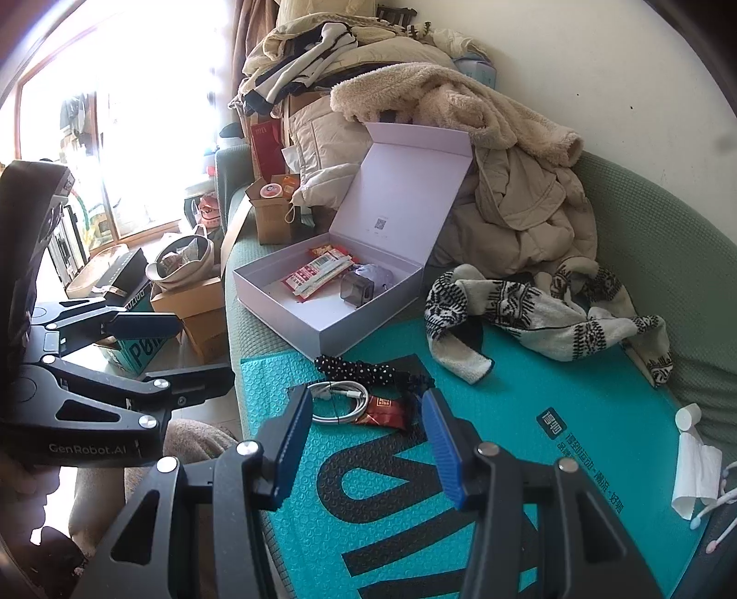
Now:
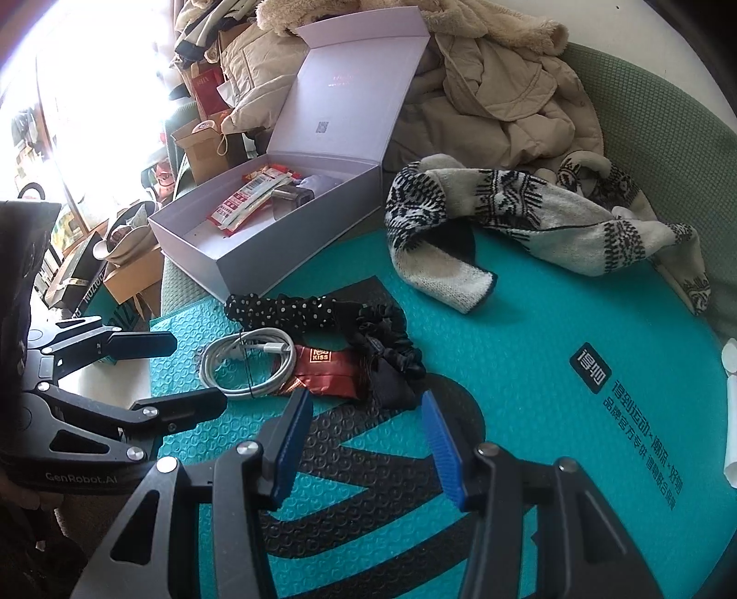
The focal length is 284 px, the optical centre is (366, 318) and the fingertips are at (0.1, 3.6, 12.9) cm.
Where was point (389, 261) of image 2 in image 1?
[426, 345]
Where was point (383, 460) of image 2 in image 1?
[418, 466]
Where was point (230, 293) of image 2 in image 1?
[321, 354]
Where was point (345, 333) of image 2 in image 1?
[399, 390]
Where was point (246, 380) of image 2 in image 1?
[331, 412]
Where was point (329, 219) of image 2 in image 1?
[386, 307]
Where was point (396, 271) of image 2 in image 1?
[431, 353]
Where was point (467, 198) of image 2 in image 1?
[482, 302]
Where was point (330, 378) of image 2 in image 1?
[389, 416]
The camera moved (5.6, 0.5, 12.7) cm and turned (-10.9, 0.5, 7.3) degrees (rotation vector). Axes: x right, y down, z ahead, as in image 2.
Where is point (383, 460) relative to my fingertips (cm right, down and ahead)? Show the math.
Same point in image 1: (418, 466)
Lens distortion: too large to triangulate
Depth by eye ~ 15.7 cm
Right of the camera ~ 1.1 cm
Down from the camera ~ 8.6 cm
Offset = (right, down, depth) - fingertips = (1.1, 8.6, 15.7) - (0.1, 3.6, 12.9) = (1.0, 5.0, 2.8) cm
Between the fingers? no
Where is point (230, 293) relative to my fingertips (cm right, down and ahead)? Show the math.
Same point in image 1: (321, 354)
Lens distortion: too large to triangulate
Depth by eye ~ 21.7 cm
Right of the camera ~ -11.4 cm
Down from the camera ~ -2.1 cm
Offset = (right, down, depth) - fingertips = (-11.4, -2.1, 21.7) - (0.1, 3.6, 12.9) = (-11.5, -5.7, 8.8) cm
Between the fingers? no
